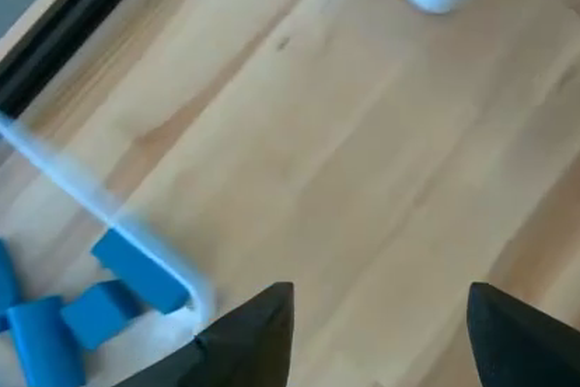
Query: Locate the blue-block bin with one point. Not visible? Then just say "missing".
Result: <35, 320>
